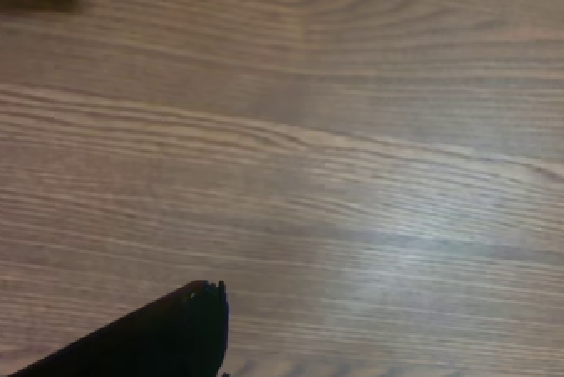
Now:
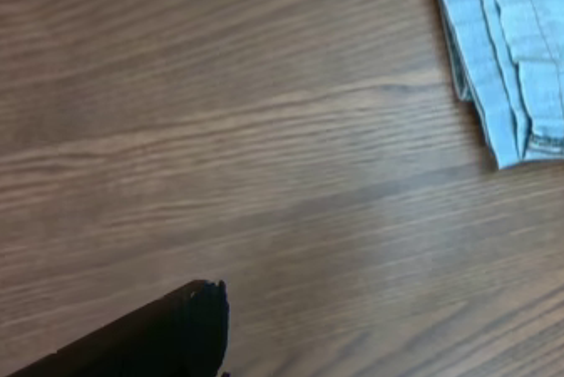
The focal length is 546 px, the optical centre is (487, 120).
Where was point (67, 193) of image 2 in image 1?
[270, 164]
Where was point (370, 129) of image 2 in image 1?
[515, 198]
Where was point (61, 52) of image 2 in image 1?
[305, 54]
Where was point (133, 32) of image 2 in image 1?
[361, 57]
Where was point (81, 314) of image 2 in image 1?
[243, 267]
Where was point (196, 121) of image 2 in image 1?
[384, 143]
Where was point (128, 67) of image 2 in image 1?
[348, 82]
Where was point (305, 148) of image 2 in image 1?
[460, 195]
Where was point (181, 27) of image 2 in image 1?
[398, 66]
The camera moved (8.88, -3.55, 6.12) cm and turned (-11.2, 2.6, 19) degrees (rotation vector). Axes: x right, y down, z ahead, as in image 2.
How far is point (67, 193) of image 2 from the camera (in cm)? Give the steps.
Same point in image 1: (270, 164)
Lens distortion: too large to triangulate
Depth by eye: about 33.0 cm
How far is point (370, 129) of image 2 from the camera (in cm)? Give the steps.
Same point in image 1: (515, 198)
Lens distortion: small
Without the rotation = (515, 198) rotated by (11.2, -2.6, -19) degrees = (497, 83)
Disparity in x = 497 - 370 = 127 px
Pixels from centre = 497 - 487 = 10 px
Depth = (focal length * move right - pixels from centre * move ahead) / disparity = (546 * 8.88 - 10 * 6.12) / 127 = (4848.48 - 61.2) / 127 = 4787.28 / 127 = 37.7 cm
